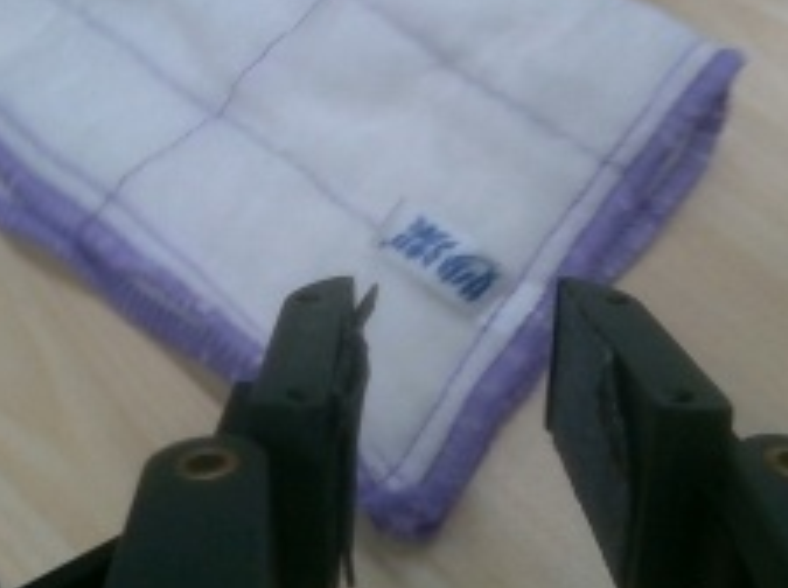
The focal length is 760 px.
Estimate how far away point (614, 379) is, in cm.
8.1
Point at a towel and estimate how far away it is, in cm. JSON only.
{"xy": [239, 85], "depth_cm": 19.2}
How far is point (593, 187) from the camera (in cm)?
16.6
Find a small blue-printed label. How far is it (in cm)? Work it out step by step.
Position in the image: (432, 250)
Edge pixels: (387, 221), (492, 291)
Apparent size = √((492 - 387)² + (291 - 221)²) = 126 px
Real size ≈ 2.9 cm
Distance = focal length · real size / apparent size = 760 · 2.9 / 126 = 17.5 cm
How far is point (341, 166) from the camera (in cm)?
17.9
